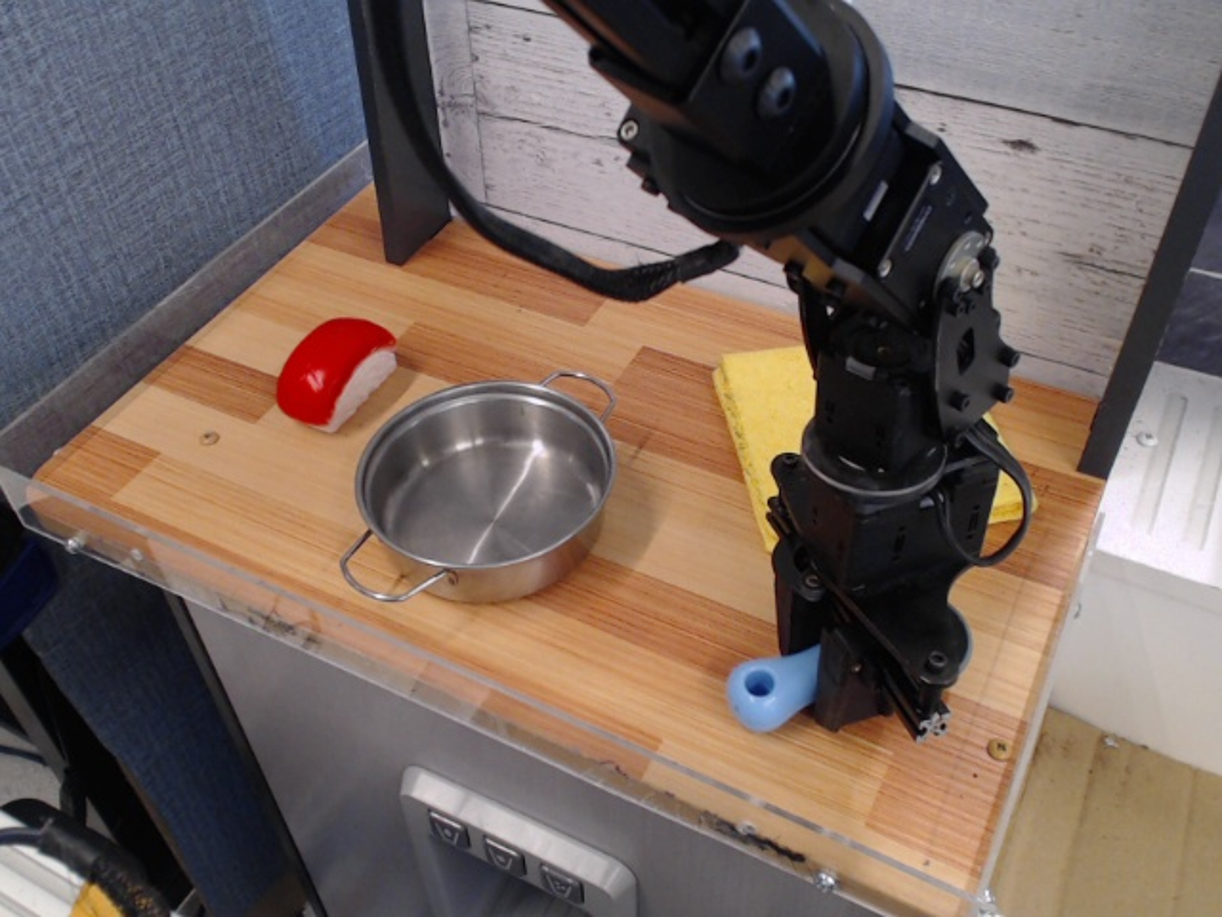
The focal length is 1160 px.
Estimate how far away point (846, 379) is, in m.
0.30
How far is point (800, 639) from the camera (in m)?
0.40
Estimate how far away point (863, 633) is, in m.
0.35
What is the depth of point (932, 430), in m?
0.31
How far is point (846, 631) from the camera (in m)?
0.36
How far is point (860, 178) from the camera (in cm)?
21.0
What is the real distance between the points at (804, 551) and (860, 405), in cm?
8.4
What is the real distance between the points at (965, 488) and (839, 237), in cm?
11.7
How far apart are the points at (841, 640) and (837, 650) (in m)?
0.003
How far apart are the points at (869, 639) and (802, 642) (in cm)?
5.5
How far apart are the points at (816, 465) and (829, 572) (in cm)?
4.6
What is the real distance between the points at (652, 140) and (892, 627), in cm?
16.3
